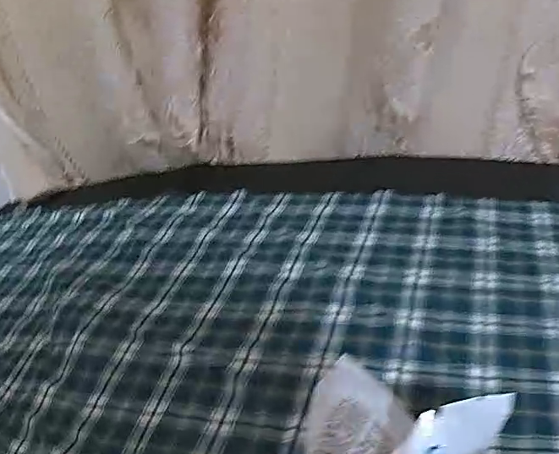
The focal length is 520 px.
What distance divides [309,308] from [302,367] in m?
0.045

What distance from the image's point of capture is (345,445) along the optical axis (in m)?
0.152

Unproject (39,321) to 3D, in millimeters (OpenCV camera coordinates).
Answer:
(-167, 50, 328)

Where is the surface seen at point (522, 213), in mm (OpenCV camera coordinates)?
(165, -15, 336)

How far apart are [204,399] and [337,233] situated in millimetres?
152

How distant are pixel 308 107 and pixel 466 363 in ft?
0.886

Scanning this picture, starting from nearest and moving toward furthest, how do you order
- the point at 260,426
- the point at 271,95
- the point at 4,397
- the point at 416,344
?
the point at 260,426 < the point at 416,344 < the point at 4,397 < the point at 271,95

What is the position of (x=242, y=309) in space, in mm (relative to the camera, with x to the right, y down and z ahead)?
(-21, 45, 292)

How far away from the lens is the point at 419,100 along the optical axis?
40.1cm

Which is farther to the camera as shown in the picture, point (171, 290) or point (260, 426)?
point (171, 290)

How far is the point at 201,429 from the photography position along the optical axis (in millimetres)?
221

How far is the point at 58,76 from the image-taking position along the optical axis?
433mm

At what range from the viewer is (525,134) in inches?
15.55

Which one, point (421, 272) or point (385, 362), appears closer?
point (385, 362)

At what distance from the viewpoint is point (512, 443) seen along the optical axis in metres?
0.180

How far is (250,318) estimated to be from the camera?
0.284 m

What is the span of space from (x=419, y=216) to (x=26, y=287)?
29.8 centimetres

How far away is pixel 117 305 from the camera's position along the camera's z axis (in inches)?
12.68

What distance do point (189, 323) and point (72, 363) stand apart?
0.075 meters

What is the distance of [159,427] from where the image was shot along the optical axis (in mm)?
228

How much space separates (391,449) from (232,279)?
18.7 cm

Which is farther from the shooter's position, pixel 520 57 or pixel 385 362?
pixel 520 57

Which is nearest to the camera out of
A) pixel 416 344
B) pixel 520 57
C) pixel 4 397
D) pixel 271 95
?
pixel 416 344
